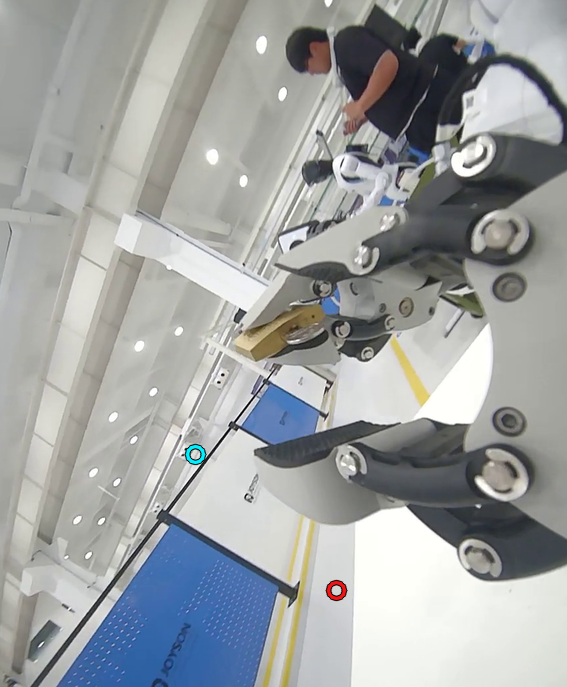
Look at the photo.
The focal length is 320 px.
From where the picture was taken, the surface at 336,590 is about 1.7 meters away.
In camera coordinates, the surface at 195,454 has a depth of 6.6 meters.
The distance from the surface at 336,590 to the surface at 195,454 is 5.3 meters.
